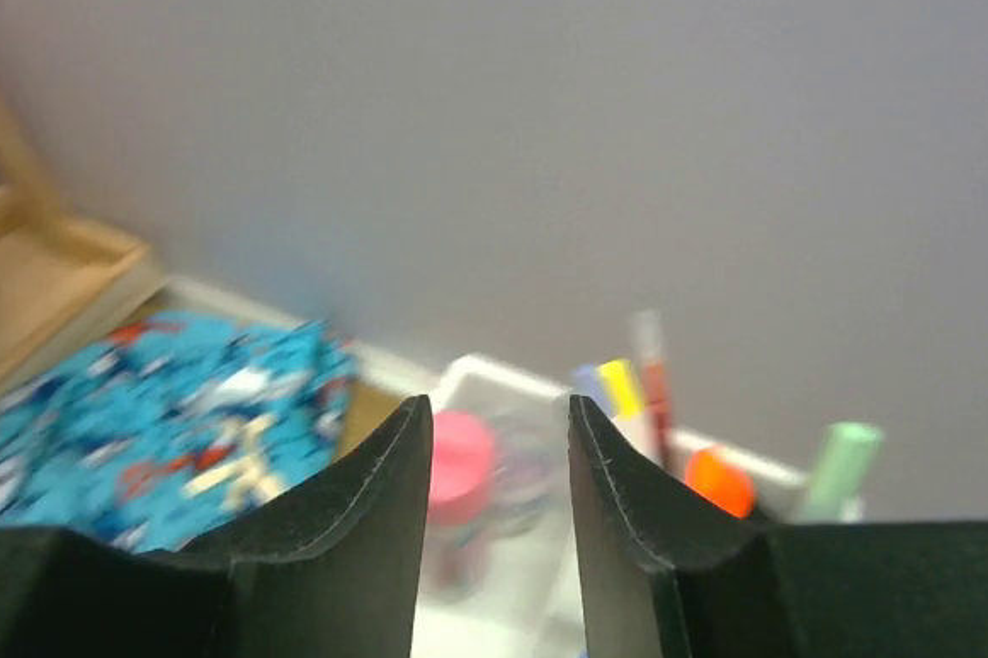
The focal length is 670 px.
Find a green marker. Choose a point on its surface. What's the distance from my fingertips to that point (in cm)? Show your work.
Where the fingertips would meet: pixel (499, 411), depth ≈ 14.9 cm
Green marker: pixel (852, 442), depth ≈ 31.9 cm
Forward = object depth − fingertip depth = 31.9 − 14.9 = 17.0 cm
Right of the fingertips ≈ 16.3 cm
Down from the fingertips ≈ 3.8 cm
Distance = √(forward² + right² + down²) = √(17.0² + 16.3² + 3.8²) = 23.9 cm
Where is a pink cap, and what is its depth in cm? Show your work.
Location: (463, 446)
Edges: (458, 522), (465, 413)
Size in pixels = √((465 − 458)² + (522 − 413)²) = 109 px
Physical size ≈ 4.6 cm
Depth = focal length × physical size ÷ size in pixels = 670 × 4.6 ÷ 109 = 28.3 cm
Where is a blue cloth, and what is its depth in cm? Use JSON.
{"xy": [97, 446], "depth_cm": 60.0}
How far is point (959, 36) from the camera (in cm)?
32.6
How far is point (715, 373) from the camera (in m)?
0.555
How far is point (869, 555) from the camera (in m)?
0.033
